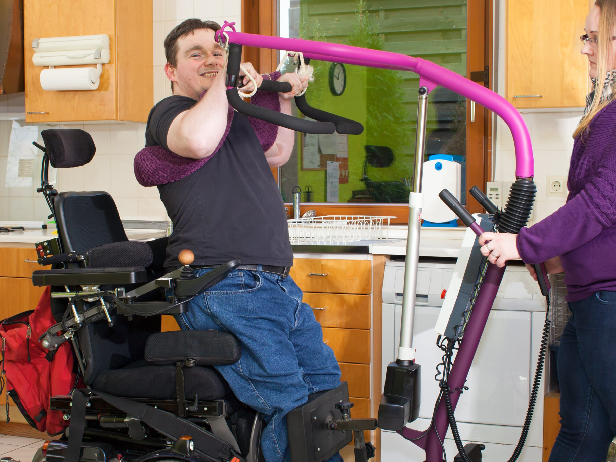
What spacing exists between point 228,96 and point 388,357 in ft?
4.30

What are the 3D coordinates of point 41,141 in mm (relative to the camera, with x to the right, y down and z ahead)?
(-1480, -494, 3356)

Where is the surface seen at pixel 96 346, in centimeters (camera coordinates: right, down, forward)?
(-53, 29, 152)

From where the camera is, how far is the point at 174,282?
1.36 metres

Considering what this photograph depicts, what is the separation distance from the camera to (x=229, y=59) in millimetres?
1309

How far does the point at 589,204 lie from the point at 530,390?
1.07 m

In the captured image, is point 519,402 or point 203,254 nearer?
point 203,254

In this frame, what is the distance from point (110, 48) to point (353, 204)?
1.38 meters

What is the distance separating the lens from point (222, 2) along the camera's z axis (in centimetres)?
303

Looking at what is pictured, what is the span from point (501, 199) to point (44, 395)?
193cm

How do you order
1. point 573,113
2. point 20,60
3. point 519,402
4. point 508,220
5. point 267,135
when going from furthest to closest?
point 20,60
point 573,113
point 519,402
point 267,135
point 508,220

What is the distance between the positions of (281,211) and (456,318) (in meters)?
0.50

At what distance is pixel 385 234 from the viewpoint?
2724mm

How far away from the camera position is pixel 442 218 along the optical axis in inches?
105

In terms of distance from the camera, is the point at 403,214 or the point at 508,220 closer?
the point at 508,220

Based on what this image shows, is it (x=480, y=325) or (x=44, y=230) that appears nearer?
(x=480, y=325)

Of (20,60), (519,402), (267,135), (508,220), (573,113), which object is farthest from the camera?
(20,60)

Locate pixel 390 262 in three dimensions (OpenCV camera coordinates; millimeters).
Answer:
(308, 117, 2273)

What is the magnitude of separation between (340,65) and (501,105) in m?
1.84

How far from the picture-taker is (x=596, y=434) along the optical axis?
1.40 m

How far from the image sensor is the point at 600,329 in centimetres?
130

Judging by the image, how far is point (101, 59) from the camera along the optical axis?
2828 mm

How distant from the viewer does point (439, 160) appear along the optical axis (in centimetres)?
267
